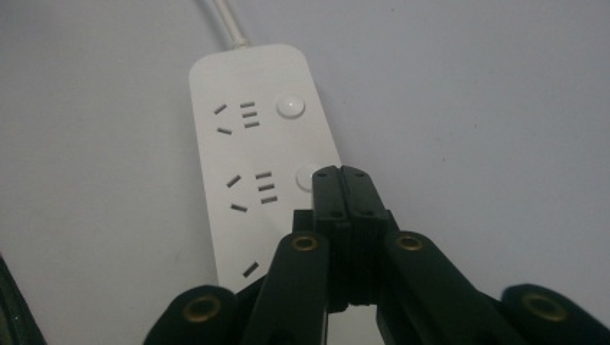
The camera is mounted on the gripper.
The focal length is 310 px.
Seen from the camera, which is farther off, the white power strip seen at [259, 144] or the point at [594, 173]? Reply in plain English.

The point at [594, 173] is deeper.

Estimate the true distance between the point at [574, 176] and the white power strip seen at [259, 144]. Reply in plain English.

roughly 7.9 inches

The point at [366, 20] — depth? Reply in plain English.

That's 9.6 inches.

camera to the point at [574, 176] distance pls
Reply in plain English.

Estimated at 7.8 inches.

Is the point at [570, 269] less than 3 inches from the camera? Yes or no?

no

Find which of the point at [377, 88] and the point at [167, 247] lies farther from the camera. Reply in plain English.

I'd go with the point at [377, 88].

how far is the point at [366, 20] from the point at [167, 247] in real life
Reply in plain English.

Estimated: 8.5 inches.

